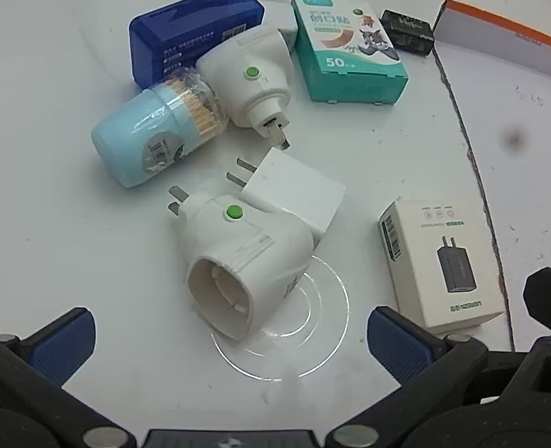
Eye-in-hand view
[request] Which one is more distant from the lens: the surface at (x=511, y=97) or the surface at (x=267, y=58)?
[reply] The surface at (x=511, y=97)
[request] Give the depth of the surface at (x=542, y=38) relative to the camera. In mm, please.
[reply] 354 millimeters
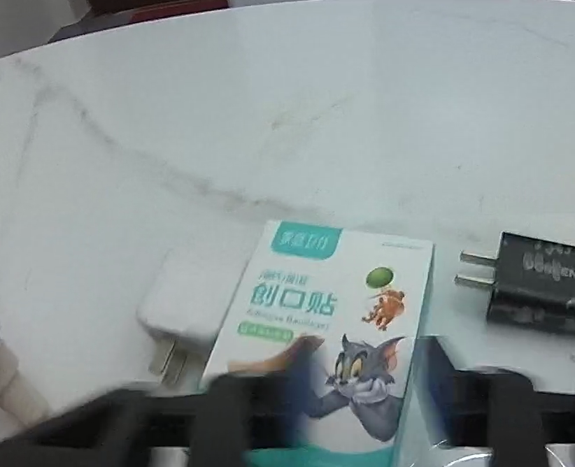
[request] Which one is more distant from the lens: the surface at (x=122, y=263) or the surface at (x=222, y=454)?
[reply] The surface at (x=122, y=263)
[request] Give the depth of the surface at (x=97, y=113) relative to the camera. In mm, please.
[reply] 361 millimeters
